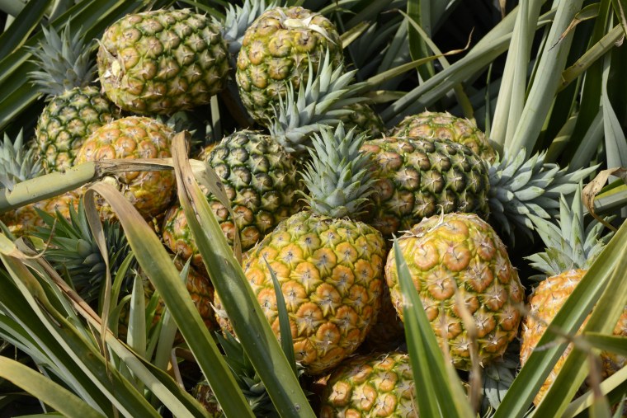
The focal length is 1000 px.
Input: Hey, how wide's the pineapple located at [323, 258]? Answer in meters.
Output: 0.126 meters
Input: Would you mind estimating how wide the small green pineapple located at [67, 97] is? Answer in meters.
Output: 0.081 meters
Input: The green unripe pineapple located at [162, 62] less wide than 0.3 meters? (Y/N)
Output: Y
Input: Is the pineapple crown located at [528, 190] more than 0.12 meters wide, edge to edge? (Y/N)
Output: N
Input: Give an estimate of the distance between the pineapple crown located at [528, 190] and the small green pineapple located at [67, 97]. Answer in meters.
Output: 0.549 meters
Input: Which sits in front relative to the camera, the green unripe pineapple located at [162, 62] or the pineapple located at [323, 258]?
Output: the pineapple
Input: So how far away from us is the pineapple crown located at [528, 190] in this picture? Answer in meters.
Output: 1.091 meters
